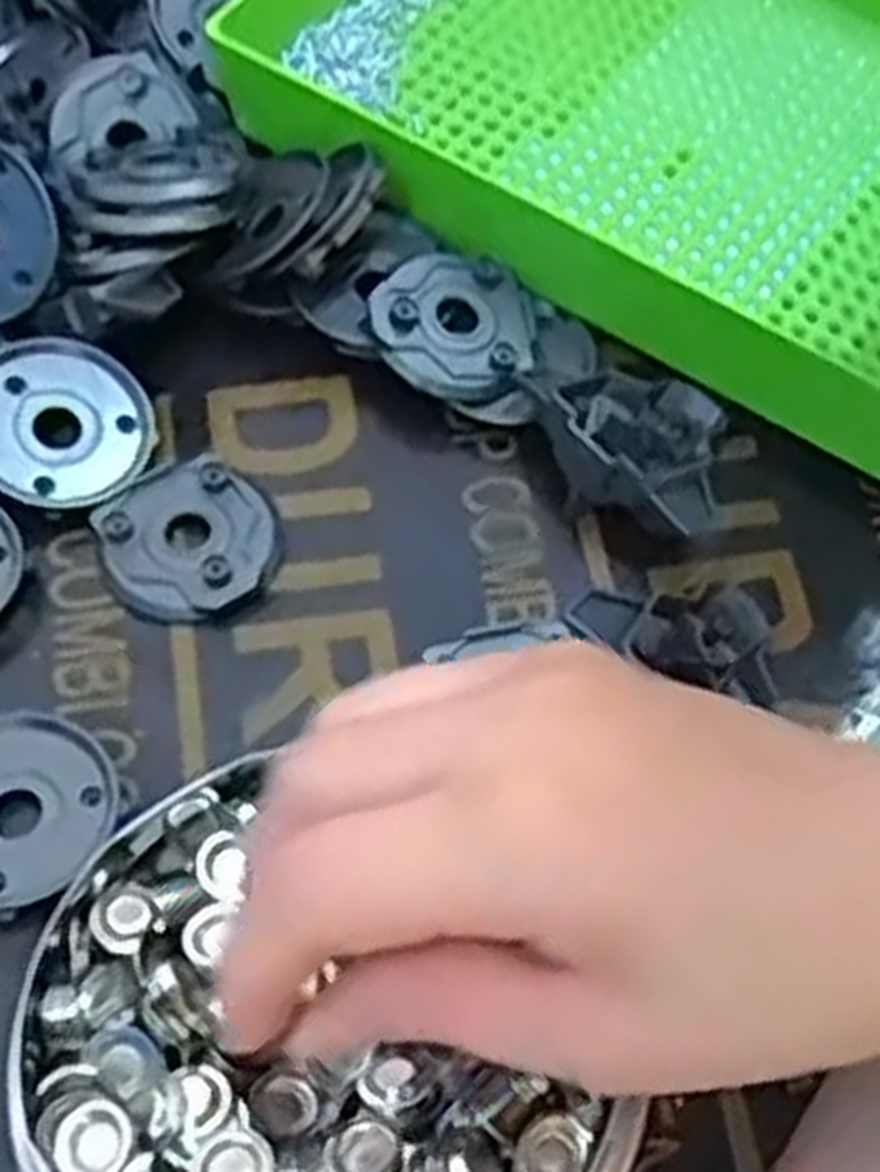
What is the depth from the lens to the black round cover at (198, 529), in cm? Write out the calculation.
Opposite edges: (95, 537), (283, 537)
Physical span across the view ~ 4.4 cm
Apparent span = 283 - 95 = 188 px
Focal length ~ 1430 px
Depth = focal length * physical span / apparent span = 1430 * 4.4 / 188 = 33.5 cm
